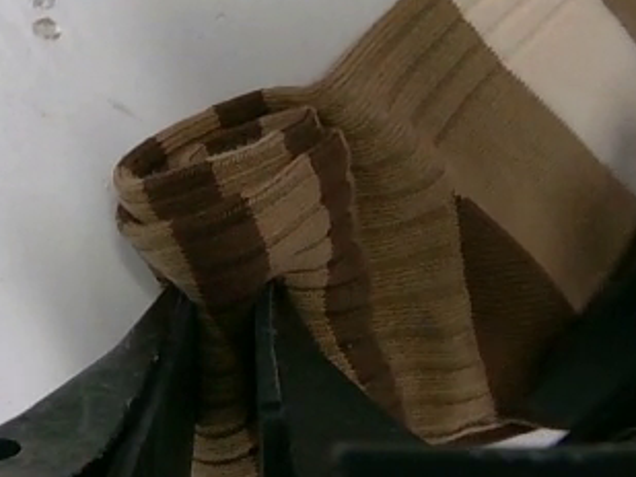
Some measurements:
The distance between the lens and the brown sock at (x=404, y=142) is 15.7 centimetres.
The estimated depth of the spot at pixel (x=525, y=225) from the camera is 17.0 centimetres.
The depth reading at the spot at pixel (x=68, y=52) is 14.3 centimetres.
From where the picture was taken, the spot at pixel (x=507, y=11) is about 16.6 centimetres away.
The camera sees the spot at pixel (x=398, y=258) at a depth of 16.1 centimetres.
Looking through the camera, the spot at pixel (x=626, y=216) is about 18.1 centimetres away.
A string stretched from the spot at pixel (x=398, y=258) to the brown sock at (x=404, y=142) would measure 2.3 centimetres.
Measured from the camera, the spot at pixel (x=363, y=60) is 15.8 centimetres away.
